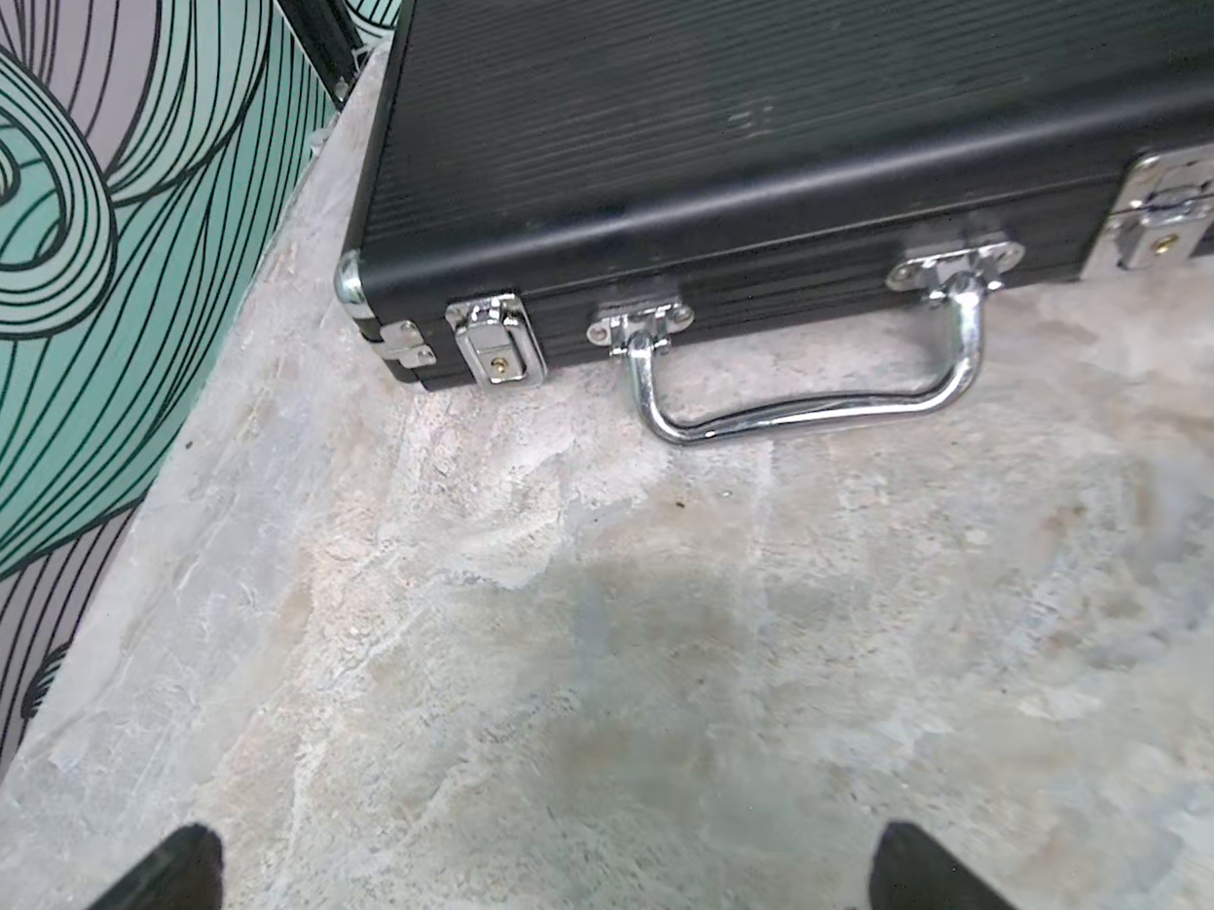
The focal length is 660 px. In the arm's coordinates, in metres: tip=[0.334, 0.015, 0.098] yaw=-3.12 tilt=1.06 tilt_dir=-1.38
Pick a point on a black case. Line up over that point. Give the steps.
Black case: at (834, 62)
Going straight down, the gripper lands at: (649, 877)
Error right in the picture ≈ 0.087 m
Error up in the picture ≈ 0.198 m
Picture right, in the arm's axes = (cos(yaw), sin(yaw)) = (cos(-3.12), sin(-3.12)) = (-1.000, -0.022)
Picture up, in the arm's axes = (-sin(yaw), cos(yaw)) = (0.022, -1.000)
Move = error right × picture right + error up × picture up = 0.087 × (-1.000, -0.022) + 0.198 × (0.022, -1.000) = (-0.083, -0.200) m
Target = tip + move = (0.334, 0.015) + (-0.083, -0.200) = (0.251, -0.185) m
Length of the move = √((-0.083)² + (-0.200)²) = 0.217 m
Already lined up (within 0.02 m)? 0.217 ≥ 0.02, so no
